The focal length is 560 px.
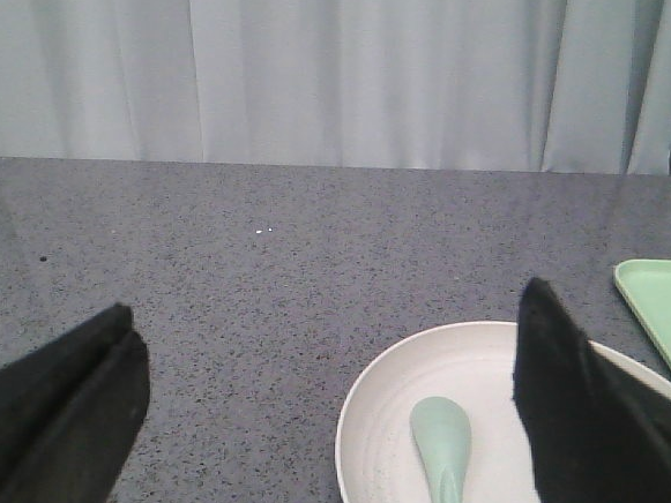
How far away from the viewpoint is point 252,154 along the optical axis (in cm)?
74.4

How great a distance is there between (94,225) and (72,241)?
35mm

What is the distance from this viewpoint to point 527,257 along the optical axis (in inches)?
21.52

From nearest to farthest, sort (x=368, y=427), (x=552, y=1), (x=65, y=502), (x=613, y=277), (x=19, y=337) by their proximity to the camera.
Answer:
(x=65, y=502)
(x=368, y=427)
(x=19, y=337)
(x=613, y=277)
(x=552, y=1)

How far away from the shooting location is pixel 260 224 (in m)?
0.606

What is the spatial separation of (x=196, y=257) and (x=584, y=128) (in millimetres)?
494

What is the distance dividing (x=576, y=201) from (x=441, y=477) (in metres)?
0.438

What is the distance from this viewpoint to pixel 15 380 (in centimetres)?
7.4

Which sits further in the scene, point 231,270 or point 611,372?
point 231,270

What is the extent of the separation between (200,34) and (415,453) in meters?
0.535

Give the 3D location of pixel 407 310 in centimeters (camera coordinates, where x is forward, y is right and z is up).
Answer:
(47.4, 6.0, -4.9)

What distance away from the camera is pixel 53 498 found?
2.99 inches

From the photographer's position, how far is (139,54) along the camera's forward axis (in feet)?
2.238

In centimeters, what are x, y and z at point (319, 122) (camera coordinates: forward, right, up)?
(71.9, -2.1, 16.5)

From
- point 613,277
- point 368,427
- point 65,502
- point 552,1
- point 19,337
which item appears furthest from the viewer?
point 552,1

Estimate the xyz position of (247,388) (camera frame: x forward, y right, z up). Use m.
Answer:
(0.399, -0.061, -0.095)

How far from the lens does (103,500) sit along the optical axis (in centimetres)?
8.8

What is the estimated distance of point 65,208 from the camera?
63.5 cm

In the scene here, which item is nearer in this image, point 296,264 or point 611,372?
point 611,372

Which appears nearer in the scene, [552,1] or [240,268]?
[240,268]

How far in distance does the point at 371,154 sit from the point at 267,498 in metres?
0.500

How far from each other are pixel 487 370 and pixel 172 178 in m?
0.471

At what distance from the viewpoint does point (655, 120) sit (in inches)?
27.18
